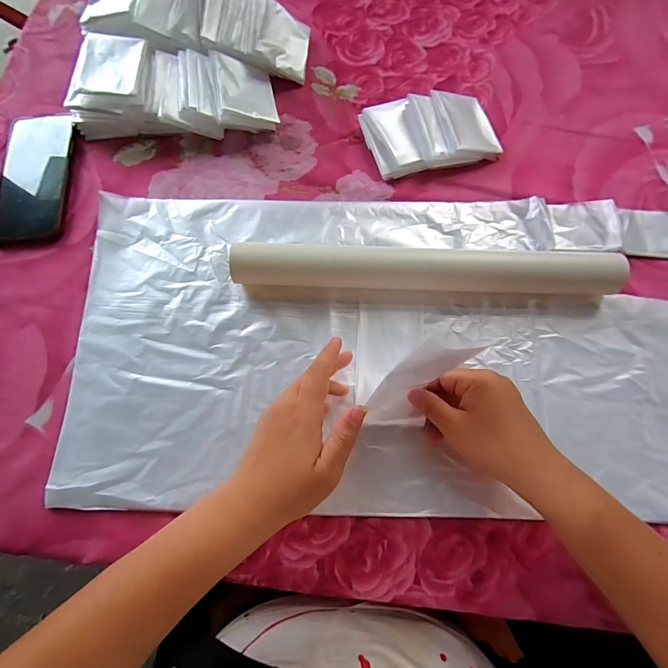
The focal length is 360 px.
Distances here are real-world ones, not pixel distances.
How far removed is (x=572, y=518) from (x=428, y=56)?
1.666 feet

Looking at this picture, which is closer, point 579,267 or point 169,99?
point 579,267

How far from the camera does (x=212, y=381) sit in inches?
13.15

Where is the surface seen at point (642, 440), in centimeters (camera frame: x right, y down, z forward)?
(27.2, 9.3, 31.6)

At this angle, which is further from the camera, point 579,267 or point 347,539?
point 579,267

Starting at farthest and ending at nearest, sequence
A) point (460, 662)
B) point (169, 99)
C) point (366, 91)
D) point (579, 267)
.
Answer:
point (366, 91)
point (169, 99)
point (579, 267)
point (460, 662)

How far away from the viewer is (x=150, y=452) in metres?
0.317

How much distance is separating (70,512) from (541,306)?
47.0 cm

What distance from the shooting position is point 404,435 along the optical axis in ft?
1.055

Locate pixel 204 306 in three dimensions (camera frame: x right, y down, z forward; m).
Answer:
(-0.128, -0.027, 0.353)

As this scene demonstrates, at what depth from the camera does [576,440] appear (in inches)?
12.43

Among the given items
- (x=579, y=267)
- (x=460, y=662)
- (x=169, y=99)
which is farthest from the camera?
(x=169, y=99)

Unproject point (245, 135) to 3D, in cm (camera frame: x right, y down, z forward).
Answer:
(-10.1, -22.7, 40.8)

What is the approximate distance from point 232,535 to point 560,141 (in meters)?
0.500

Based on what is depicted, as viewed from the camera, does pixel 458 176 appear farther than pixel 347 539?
Yes

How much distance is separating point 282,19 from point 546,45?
0.321 metres

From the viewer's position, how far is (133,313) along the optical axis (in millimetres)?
351

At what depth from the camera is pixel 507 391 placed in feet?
0.860

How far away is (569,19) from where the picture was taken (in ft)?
1.480

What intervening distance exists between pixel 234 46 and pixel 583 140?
403mm

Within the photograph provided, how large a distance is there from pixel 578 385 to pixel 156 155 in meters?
0.497

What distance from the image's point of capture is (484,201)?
0.384 m

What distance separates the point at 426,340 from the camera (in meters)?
0.343
